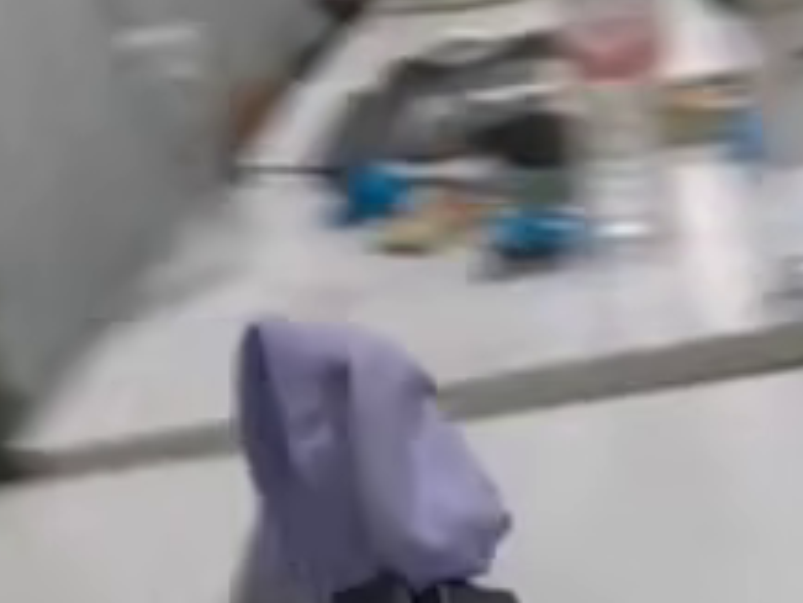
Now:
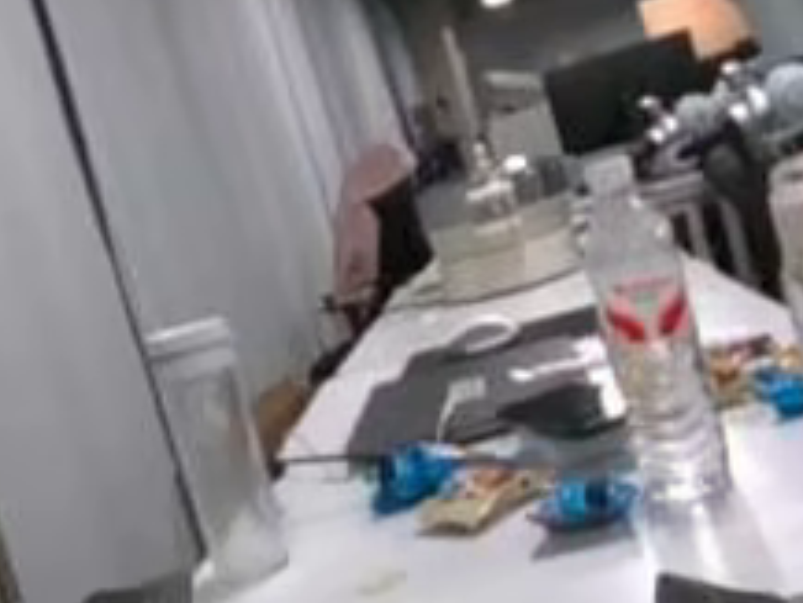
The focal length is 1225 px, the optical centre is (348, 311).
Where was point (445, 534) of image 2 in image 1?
[395, 253]
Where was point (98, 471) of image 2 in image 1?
[74, 163]
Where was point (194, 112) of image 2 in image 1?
out of view
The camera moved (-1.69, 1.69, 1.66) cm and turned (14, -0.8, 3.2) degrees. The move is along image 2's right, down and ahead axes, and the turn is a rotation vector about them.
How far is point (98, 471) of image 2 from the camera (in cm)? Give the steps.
Match in image 1: (74, 163)
Lens distortion: small
With the camera's turn undone = (74, 163) rotated by (-14, 0.8, -3.2) degrees = (92, 479)
Shift in y = 479 - 471 = 8 px, too small to triangulate
Depth ~ 264.6 cm
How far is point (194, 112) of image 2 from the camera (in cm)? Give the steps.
Match in image 1: out of view, so can't triangulate
Depth ~ 415.3 cm
